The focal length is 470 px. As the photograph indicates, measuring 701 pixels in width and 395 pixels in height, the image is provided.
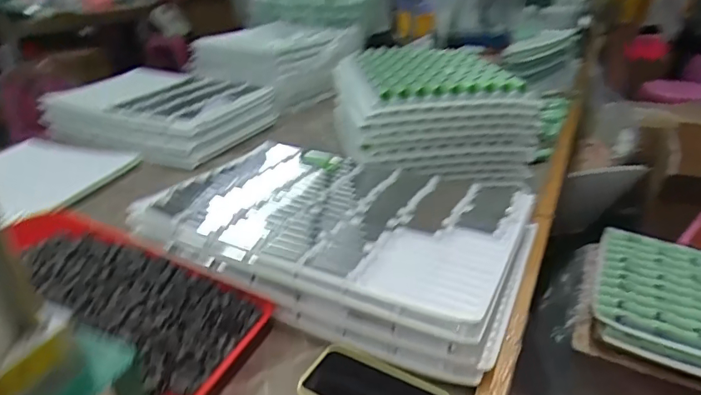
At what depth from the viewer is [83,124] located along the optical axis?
112.0cm

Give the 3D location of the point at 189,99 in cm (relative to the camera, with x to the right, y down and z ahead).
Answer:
(-38.2, -23.2, 111.8)

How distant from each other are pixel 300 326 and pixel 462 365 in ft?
0.64

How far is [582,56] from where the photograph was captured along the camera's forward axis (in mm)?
1682

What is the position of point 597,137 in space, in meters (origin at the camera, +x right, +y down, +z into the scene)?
(0.948, -0.232, 1.813)

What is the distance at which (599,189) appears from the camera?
168.8 centimetres

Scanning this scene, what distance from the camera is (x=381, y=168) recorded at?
2.683 feet

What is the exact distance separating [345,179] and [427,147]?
15.8 centimetres

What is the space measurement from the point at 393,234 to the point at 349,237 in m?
0.06

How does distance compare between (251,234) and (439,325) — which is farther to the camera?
(251,234)

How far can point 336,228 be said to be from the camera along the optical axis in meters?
0.62

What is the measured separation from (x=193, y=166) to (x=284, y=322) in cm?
56.6

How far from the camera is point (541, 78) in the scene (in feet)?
5.03

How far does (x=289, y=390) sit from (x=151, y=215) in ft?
1.01

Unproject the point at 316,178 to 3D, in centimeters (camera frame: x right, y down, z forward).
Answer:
(-5.6, -3.1, 77.9)

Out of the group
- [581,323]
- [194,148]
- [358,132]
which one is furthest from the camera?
[194,148]

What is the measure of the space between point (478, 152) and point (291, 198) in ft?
1.15

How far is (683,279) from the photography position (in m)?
0.88

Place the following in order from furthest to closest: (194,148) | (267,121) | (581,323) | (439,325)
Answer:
(267,121) > (194,148) > (581,323) > (439,325)

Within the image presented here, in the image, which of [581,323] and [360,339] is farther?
[581,323]

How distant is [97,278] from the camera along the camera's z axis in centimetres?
57.5

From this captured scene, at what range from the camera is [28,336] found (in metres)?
0.19

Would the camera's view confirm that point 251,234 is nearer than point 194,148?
Yes
